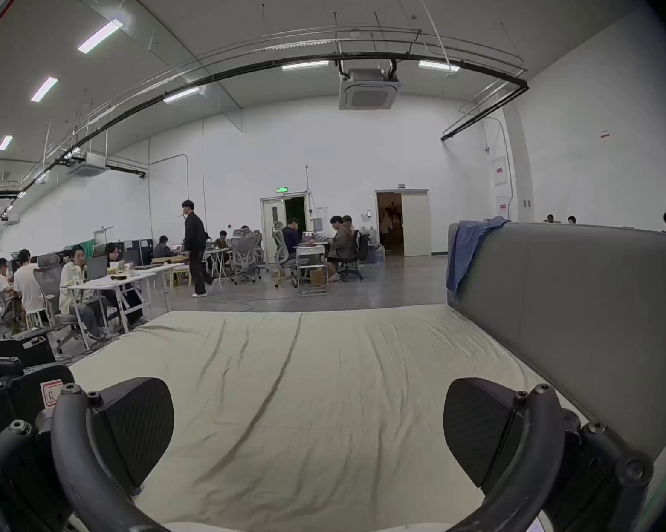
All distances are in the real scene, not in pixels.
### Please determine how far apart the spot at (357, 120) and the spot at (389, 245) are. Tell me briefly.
About 412 cm, straight-line.

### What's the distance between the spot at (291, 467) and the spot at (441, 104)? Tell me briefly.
Just about 927 cm.

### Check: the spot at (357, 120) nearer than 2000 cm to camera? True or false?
true

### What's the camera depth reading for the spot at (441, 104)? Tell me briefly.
649 cm or so.

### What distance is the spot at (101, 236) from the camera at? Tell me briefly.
Approximately 687 cm.

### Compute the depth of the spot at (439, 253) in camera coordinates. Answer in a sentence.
The spot at (439, 253) sits about 741 cm away.

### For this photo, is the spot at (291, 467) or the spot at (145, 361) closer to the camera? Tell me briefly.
The spot at (291, 467), it seems.

